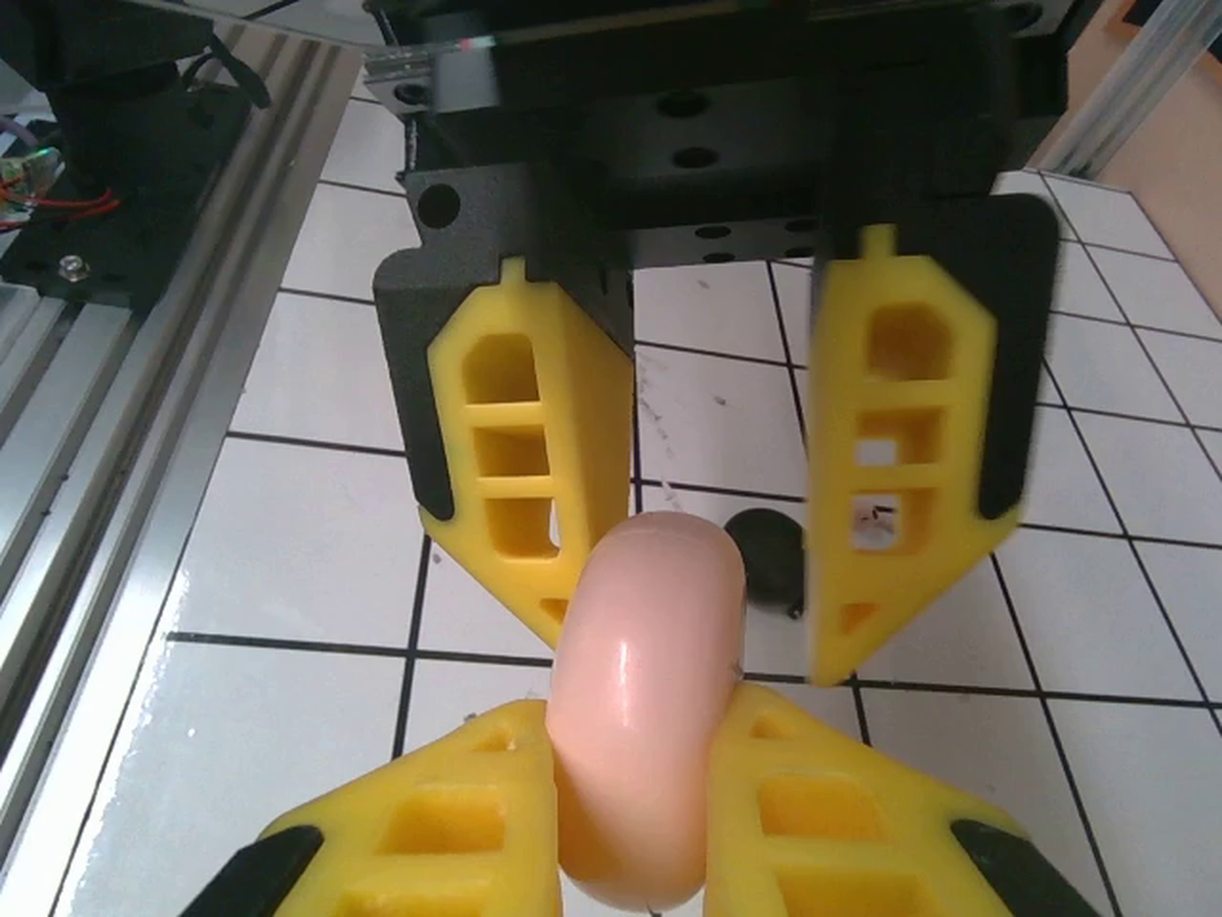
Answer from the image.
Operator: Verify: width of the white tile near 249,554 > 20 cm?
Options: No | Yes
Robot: No
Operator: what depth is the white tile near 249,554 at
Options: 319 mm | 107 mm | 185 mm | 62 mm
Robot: 319 mm
